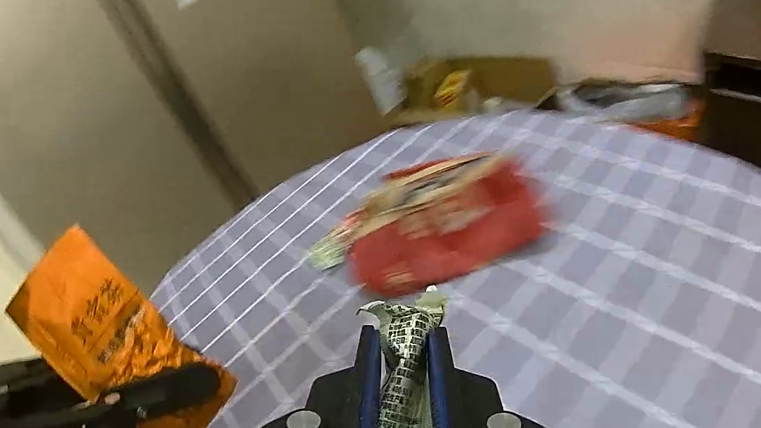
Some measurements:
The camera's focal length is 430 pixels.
[request] I need the actual distance from the small green wrapper located at [330, 252] to the red snack bag located at [452, 228], not the on-screen one. Give it in millimeters. Roughly is fine. Reply in plain English.
[reply] Somewhere around 106 mm.
[request] Looking at this picture, how long is the red snack bag in millimeters? Roughly is fine. Reply in plain English.
[reply] I'd put the red snack bag at 125 mm.
[request] depth of the crumpled pale green wrapper located at [406, 410]
Give it in millimeters. Roughly is fine. Reply in plain English.
[reply] Looks like 108 mm.
